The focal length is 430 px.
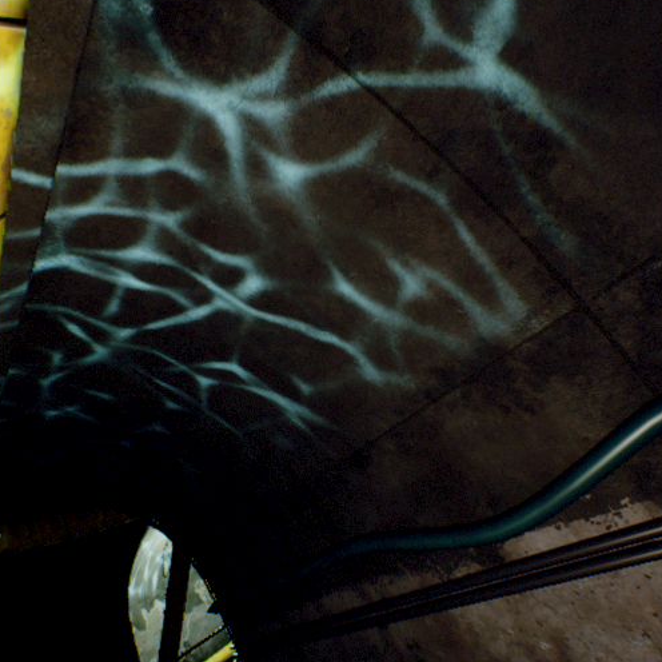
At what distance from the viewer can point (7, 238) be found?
2.06 m

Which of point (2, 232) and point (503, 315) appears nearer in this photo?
point (2, 232)

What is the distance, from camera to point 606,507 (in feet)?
7.19

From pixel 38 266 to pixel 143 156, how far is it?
923 mm

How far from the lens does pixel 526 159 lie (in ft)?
6.64

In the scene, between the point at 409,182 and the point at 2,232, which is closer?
the point at 2,232

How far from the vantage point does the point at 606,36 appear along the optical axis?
68.5 inches

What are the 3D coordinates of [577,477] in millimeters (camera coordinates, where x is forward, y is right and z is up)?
(2139, 1267, -755)

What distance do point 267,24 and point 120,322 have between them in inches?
78.3

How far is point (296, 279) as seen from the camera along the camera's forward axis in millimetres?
2659

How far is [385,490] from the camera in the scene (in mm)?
3094

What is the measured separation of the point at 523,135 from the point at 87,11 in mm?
1748

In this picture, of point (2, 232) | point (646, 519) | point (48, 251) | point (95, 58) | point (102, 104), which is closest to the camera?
point (2, 232)

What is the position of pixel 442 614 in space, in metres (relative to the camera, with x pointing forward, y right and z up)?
(2.89, 0.80, -2.02)

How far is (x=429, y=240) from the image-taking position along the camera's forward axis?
2.34 meters

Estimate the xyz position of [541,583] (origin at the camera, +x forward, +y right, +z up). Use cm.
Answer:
(234, 121, -146)

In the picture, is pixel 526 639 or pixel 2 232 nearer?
pixel 2 232

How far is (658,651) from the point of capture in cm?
207

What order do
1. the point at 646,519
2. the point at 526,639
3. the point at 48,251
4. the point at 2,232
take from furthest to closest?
1. the point at 526,639
2. the point at 48,251
3. the point at 646,519
4. the point at 2,232

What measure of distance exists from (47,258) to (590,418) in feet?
9.98

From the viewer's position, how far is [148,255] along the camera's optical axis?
2.53 m

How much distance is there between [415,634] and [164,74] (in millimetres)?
3795

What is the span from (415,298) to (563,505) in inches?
54.3
